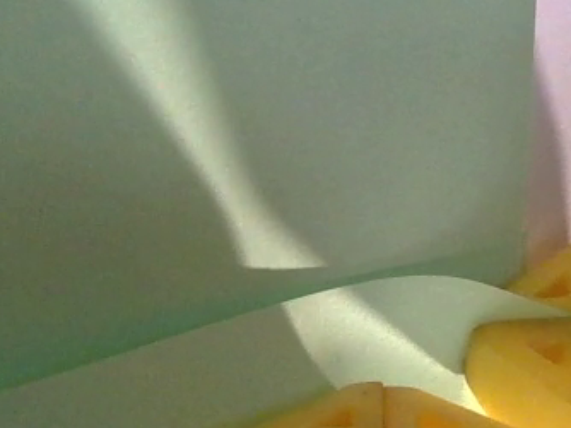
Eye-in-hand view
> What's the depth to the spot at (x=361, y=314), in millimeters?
Around 101 millimeters
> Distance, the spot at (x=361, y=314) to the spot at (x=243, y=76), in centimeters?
Around 3.9 centimeters
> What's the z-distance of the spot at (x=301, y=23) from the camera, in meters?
Around 0.090 meters
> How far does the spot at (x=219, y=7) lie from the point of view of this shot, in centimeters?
Around 8.3 centimeters
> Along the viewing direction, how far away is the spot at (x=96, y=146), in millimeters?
Around 78 millimeters
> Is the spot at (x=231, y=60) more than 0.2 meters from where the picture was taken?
No
